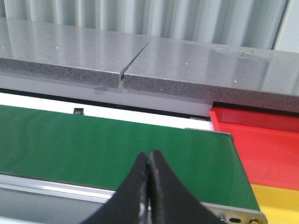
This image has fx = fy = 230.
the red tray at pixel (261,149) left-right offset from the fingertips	8.7 inches to the right.
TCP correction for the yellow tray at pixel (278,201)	7.1 inches to the right, then 6.7 inches down.
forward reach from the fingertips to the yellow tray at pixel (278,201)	6.5 inches.
